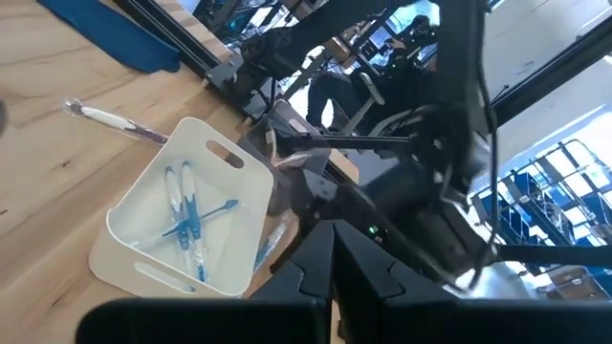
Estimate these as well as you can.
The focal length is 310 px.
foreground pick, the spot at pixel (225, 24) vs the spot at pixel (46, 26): The spot at pixel (46, 26).
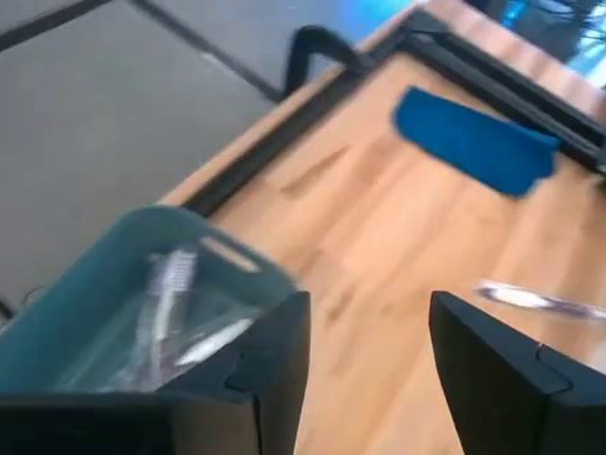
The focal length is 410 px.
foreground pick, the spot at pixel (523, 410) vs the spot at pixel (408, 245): The spot at pixel (523, 410).
